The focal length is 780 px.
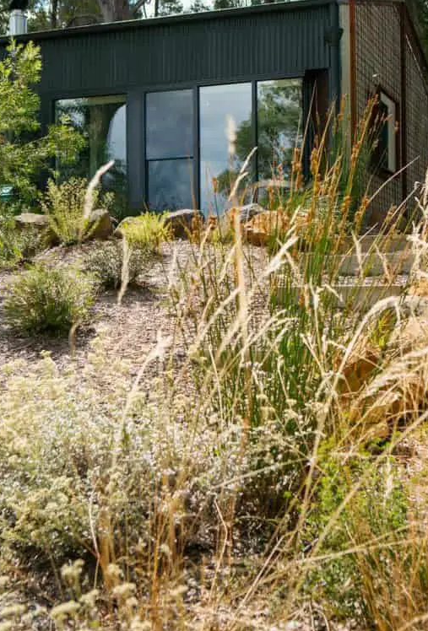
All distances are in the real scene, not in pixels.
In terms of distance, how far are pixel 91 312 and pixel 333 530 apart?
10.8 feet

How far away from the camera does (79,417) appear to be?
2647 millimetres

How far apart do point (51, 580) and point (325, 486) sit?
870 millimetres

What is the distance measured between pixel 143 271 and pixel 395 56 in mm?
8252

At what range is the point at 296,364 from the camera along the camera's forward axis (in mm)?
2718

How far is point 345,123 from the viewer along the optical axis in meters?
9.15

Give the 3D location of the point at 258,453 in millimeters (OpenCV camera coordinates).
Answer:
(147, 454, 2594)

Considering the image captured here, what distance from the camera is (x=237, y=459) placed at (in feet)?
7.90

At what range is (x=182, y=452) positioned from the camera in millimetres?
2453

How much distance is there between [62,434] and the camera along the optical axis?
8.50ft

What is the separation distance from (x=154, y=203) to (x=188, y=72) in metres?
1.85

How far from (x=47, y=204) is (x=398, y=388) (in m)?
7.49

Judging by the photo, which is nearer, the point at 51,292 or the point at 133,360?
the point at 133,360

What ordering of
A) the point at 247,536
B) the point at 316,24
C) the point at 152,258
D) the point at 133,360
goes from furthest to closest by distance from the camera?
the point at 316,24
the point at 152,258
the point at 133,360
the point at 247,536

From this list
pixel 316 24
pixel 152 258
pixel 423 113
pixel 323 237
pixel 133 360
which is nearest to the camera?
pixel 323 237

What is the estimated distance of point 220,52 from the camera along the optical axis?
34.5ft

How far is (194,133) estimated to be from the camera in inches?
419

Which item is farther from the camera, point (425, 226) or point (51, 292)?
point (51, 292)

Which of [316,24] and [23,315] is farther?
[316,24]

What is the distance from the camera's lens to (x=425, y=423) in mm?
2897

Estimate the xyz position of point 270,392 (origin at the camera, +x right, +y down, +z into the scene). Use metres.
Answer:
(0.20, 0.27, 2.72)

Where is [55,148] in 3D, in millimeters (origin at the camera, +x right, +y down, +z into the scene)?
(-1464, -1538, 7192)

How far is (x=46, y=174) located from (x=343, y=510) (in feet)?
32.6
